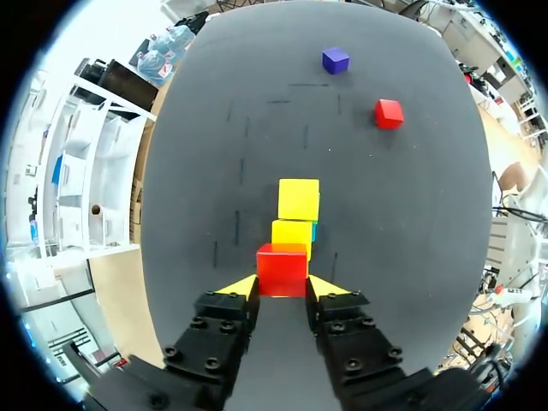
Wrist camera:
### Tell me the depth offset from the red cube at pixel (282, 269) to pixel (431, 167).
Pixel (431, 167) is farther by 3.3 in.

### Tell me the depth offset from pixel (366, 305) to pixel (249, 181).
Pixel (249, 181) is farther by 6.7 in.

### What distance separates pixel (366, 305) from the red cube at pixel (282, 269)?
~2.2 in

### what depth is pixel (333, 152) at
Its depth is about 8.5 in.

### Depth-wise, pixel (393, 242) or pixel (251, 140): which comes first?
Pixel (393, 242), I think.

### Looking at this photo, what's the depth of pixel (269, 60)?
Around 9.2 in.

